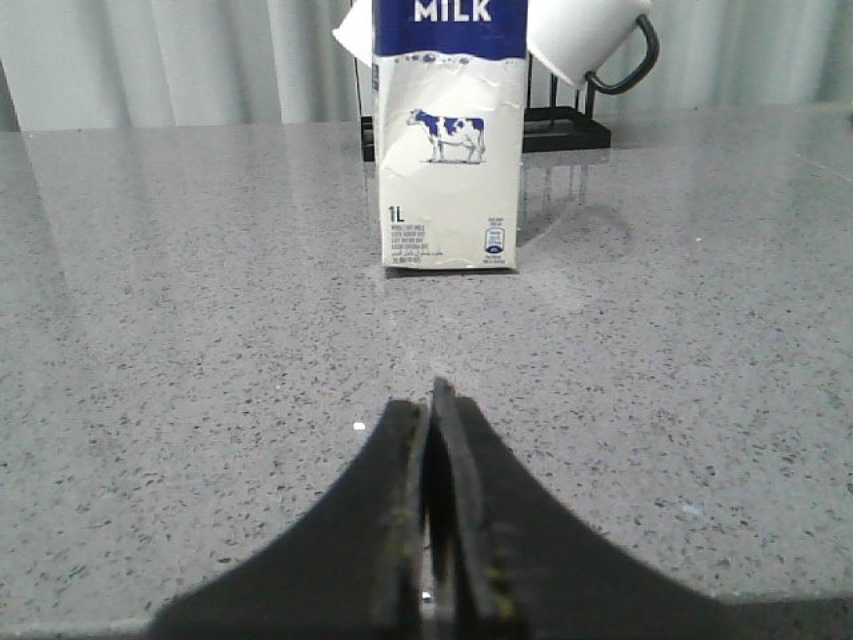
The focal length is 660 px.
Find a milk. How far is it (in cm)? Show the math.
Pixel: (448, 56)
Edges: (376, 134), (521, 134)
Apparent size = 521 - 376 = 145 px
Real size ≈ 7.3 cm
Distance = focal length · real size / apparent size = 660 · 7.3 / 145 = 33.2 cm
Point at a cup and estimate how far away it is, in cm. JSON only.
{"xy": [573, 34], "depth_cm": 53.4}
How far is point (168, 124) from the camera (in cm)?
74.6
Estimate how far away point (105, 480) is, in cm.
22.3
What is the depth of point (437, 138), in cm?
32.8
